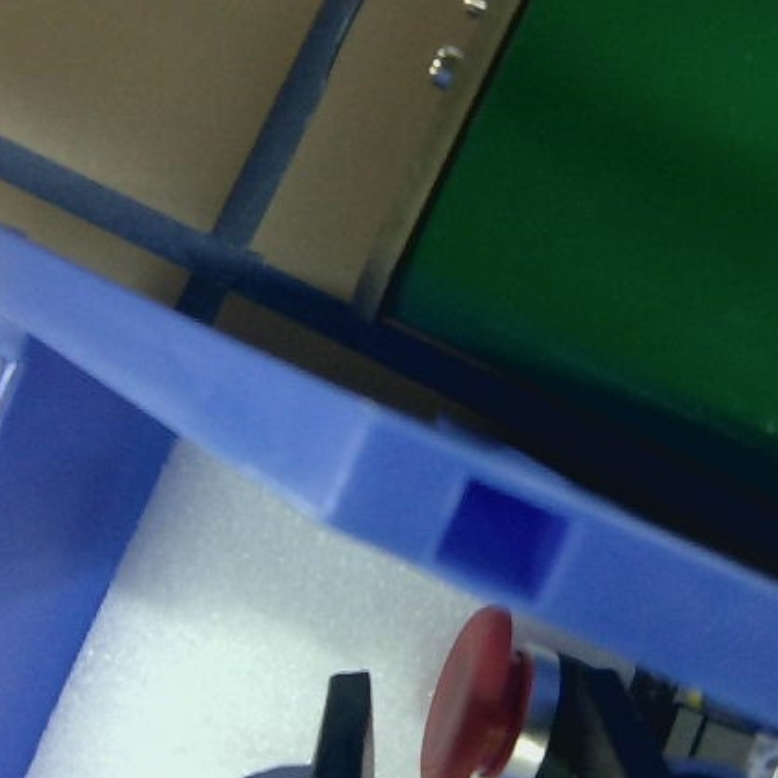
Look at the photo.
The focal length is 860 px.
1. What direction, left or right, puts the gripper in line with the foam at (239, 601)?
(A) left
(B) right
(A)
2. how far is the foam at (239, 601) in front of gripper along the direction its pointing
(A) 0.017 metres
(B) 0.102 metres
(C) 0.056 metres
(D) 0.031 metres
(D)
